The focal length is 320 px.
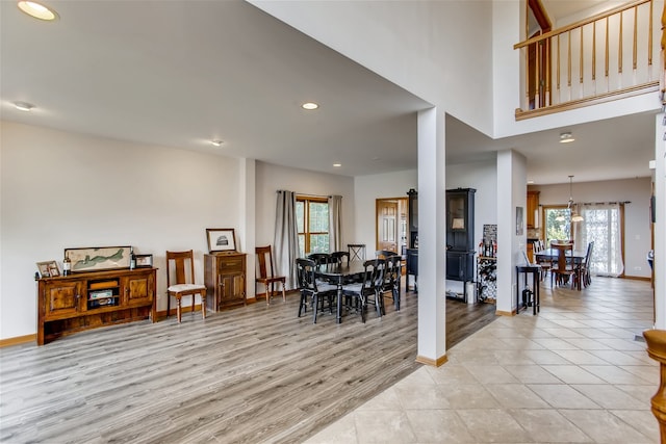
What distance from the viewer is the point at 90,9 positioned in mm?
1806

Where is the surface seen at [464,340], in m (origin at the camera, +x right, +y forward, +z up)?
(1.62, 3.95, -1.46)

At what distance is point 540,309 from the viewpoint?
5.47m

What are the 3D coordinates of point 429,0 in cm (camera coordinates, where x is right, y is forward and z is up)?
(95, 318, 220)

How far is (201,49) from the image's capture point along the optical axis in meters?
2.22

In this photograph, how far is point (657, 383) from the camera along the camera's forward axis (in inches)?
118

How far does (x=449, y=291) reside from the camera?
6359 millimetres

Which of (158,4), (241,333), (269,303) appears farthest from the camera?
(269,303)

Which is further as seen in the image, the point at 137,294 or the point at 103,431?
the point at 137,294

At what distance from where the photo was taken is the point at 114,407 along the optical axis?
254 centimetres

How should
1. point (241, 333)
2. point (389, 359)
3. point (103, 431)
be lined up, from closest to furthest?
point (103, 431) < point (389, 359) < point (241, 333)

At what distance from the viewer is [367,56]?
241 cm

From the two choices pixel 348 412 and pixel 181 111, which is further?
pixel 181 111

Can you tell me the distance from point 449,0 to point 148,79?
125 inches

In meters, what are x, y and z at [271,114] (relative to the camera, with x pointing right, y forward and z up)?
(-0.68, 3.55, 1.18)

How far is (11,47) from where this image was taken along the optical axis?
2.19 metres

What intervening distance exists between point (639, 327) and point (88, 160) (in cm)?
800

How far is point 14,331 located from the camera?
3902 millimetres

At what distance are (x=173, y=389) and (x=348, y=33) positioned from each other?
321 cm

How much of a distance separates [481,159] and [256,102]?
4439 mm

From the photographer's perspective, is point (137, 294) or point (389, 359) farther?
point (137, 294)

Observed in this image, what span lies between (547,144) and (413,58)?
3.13 meters

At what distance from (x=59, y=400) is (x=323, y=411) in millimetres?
2184
